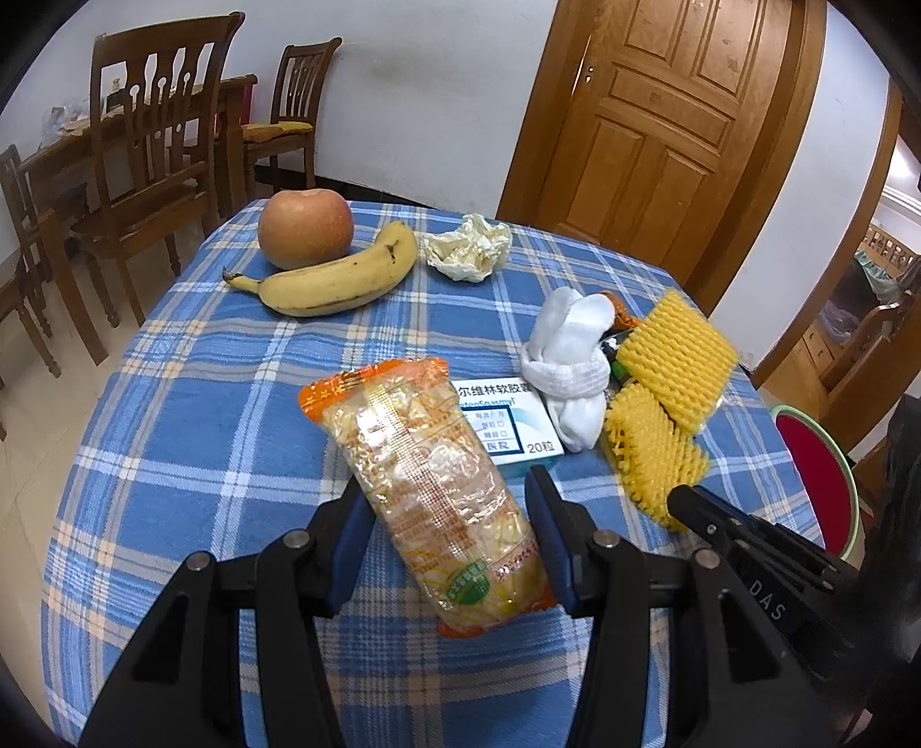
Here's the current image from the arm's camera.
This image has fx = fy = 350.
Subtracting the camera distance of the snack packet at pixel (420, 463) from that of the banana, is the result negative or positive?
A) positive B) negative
A

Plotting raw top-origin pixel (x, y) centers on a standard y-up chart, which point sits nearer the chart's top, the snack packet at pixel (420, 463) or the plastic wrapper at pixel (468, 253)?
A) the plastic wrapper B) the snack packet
B

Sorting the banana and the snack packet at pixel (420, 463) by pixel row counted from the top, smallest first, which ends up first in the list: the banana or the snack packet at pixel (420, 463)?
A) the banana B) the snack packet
A

